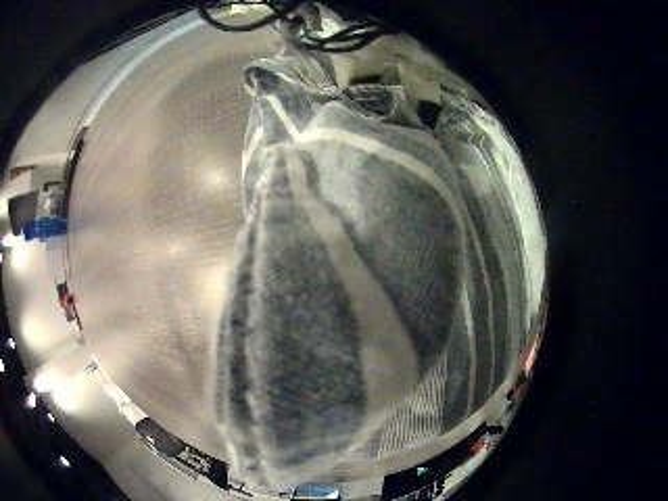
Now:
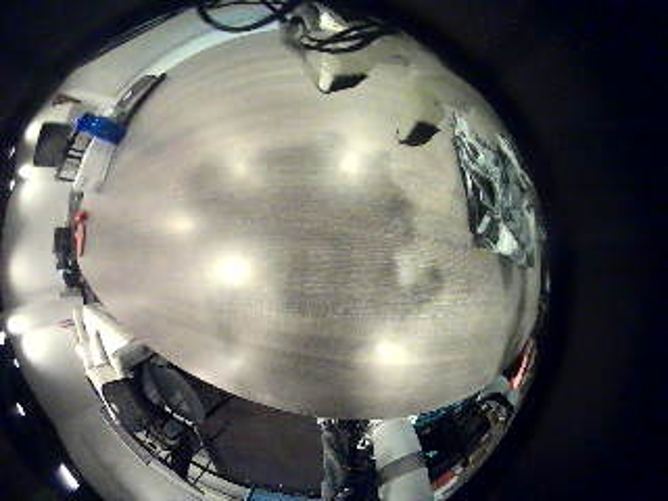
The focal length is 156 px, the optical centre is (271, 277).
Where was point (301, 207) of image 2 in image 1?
[167, 382]
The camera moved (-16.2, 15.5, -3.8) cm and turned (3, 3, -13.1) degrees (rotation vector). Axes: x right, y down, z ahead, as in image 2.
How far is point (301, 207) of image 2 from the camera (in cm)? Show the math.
Same point in image 1: (167, 382)
Lens distortion: too large to triangulate
Depth by eye ≈ 14.7 cm
